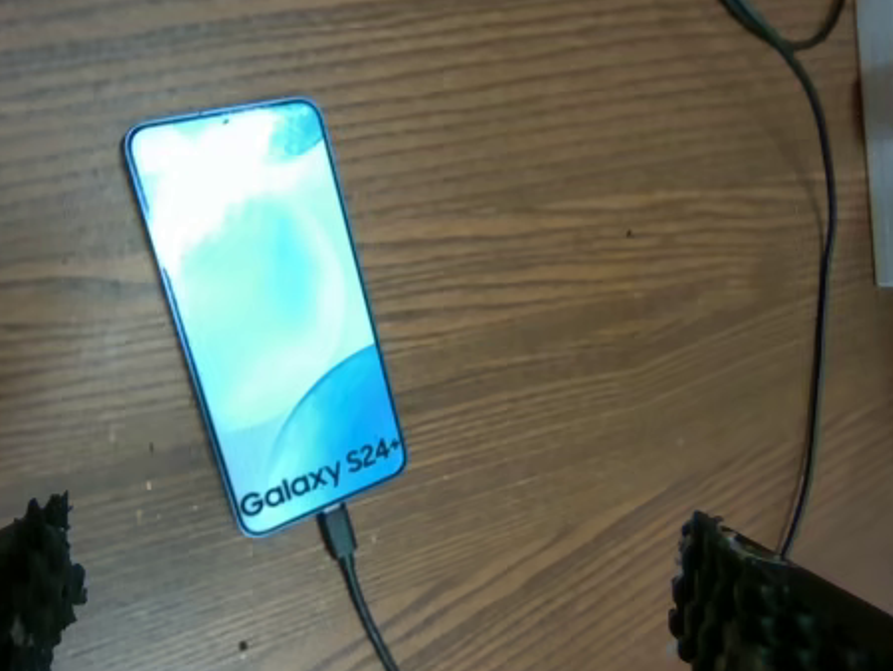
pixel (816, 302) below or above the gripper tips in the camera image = Above.
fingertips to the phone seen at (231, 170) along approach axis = 16.9 cm.
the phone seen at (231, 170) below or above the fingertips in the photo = Above.
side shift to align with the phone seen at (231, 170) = 5.5 cm left.
